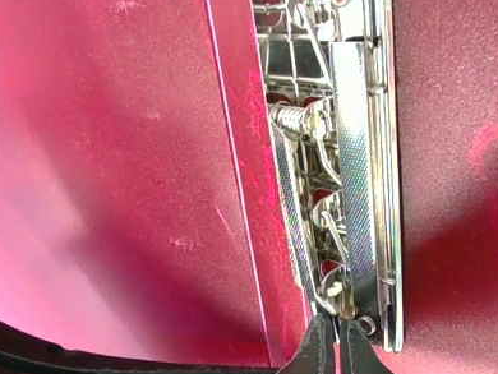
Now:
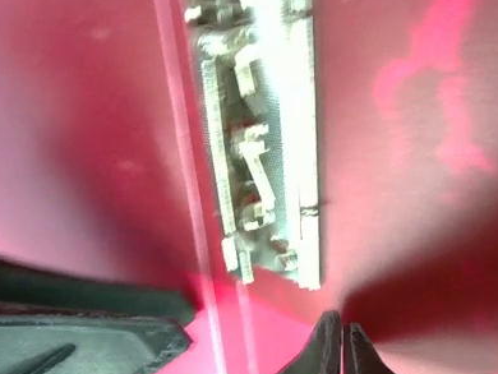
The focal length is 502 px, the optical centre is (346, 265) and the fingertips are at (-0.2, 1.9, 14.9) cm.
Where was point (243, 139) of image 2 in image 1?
[323, 207]
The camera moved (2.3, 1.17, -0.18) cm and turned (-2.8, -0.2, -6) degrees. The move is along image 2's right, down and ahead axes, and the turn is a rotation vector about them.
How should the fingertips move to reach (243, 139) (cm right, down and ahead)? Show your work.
In image 1: (323, 207)
Lens distortion: small
With the camera's turn undone = (323, 207) rotated by (2.8, 0.2, 6) degrees = (332, 180)
Parallax in x = 332 − 243 = 89 px
Pixels from centre = 332 − 346 = -14 px
Depth = (focal length × move right − pixels from centre × move ahead) ÷ parallax = (502 × 2.3 − (-14) × (-0.18)) ÷ 89 = (1154.6 − 2.52) ÷ 89 = 1152.08 ÷ 89 = 12.9 cm
Right of the camera = (x − centre x) × depth ÷ focal length = (243 − 346) × 12.9 ÷ 502 = -2.6 cm
Down from the camera = (y − centre y) × depth ÷ focal length = (139 − 265) × 12.9 ÷ 502 = -3.2 cm
From the fingertips = (right, down, depth) − fingertips = (-2.6, -3.2, 12.9) − (-0.2, 1.9, 14.9) = (-2.4, -5.1, -2.0) cm
Is that point where the fingertips would close? no
